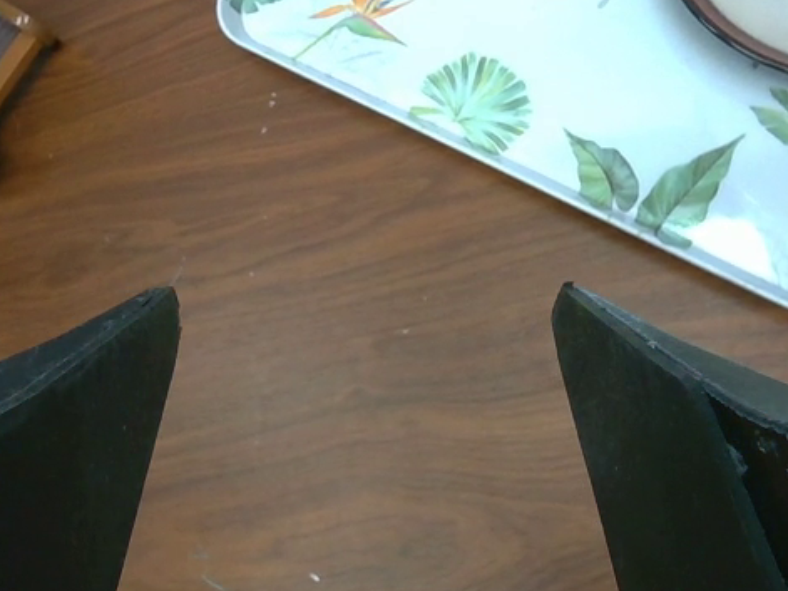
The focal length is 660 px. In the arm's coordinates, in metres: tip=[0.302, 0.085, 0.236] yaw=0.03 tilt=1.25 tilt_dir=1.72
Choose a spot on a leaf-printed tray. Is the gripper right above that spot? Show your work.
Leaf-printed tray: at (499, 10)
Spot straight below the gripper: (504, 395)
Gap right in the image ≈ 0.015 m
Gap up in the image ≈ 0.228 m
Image right, in the arm's axes = (cos(yaw), sin(yaw)) = (cos(0.03), sin(0.03)) = (1.000, 0.030)
Image up, in the arm's axes = (-sin(yaw), cos(yaw)) = (-0.030, 1.000)
Move = gap right · image right + gap up · image up = 0.015 · (1.000, 0.030) + 0.228 · (-0.030, 1.000) = (0.008, 0.228) m
Target = tip + move = (0.302, 0.085) + (0.008, 0.228) = (0.310, 0.313) m
Length of the move = √(0.008² + 0.228²) = 0.228 m
Lined up (within 0.02 m)? 0.228 ≥ 0.02, so no
